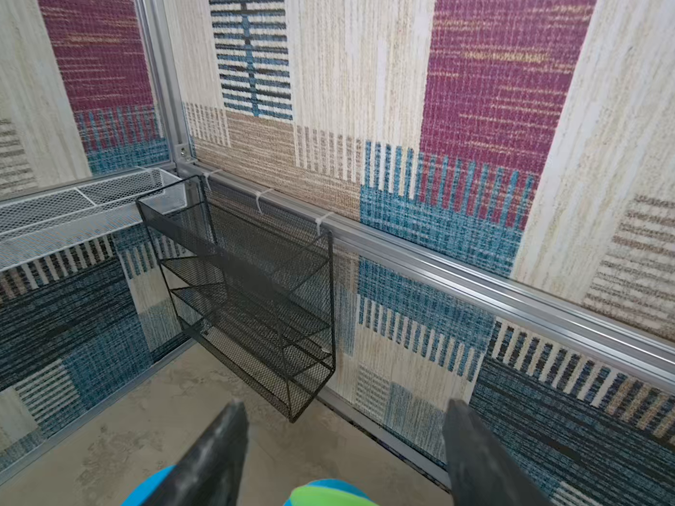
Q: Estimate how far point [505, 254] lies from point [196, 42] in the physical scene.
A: ~564 millimetres.
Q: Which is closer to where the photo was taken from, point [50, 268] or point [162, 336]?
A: Point [50, 268].
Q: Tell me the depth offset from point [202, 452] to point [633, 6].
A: ~157 millimetres.
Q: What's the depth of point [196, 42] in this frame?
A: ~533 millimetres.
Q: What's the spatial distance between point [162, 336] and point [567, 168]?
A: ~856 millimetres.
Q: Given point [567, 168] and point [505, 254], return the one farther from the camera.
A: Point [505, 254].
